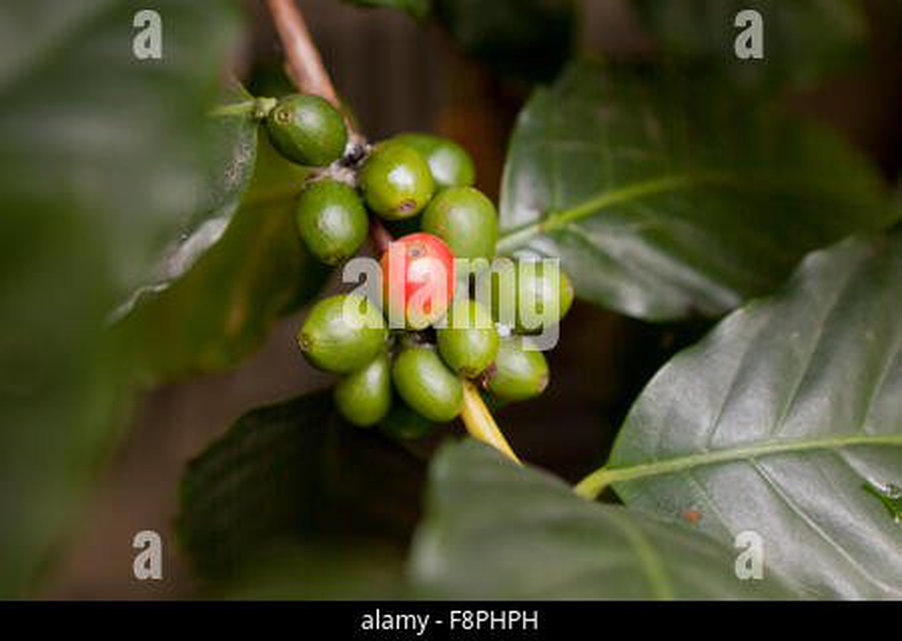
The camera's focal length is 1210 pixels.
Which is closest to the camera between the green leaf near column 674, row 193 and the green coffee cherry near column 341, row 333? The green coffee cherry.
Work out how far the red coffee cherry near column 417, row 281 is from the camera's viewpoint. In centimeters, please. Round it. 19 cm.
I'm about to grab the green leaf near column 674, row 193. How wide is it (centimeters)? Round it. 5 cm.
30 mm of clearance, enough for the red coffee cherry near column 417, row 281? Yes.
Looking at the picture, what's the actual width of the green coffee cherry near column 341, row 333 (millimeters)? 12 mm.
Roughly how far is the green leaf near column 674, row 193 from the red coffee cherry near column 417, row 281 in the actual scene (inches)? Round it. 3 in.
